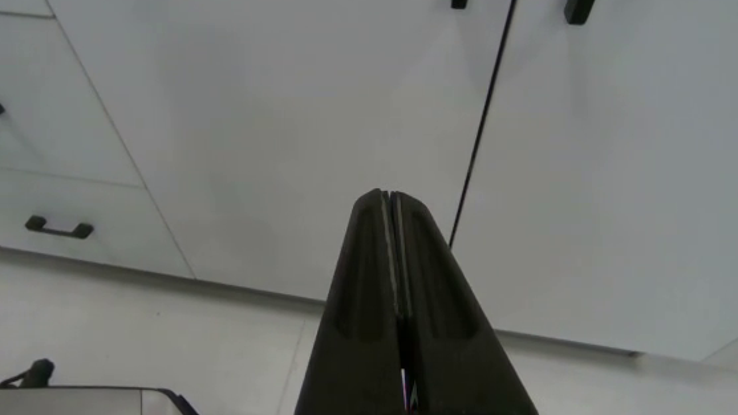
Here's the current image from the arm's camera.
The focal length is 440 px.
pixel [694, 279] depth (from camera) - 52.0 cm.
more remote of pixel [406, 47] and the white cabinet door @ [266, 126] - The white cabinet door @ [266, 126].
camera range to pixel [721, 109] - 37.2 cm.
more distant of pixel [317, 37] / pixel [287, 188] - Pixel [287, 188].
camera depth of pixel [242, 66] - 40.7 cm.
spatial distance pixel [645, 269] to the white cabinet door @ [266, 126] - 47.4 cm.
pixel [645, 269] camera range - 52.8 cm.
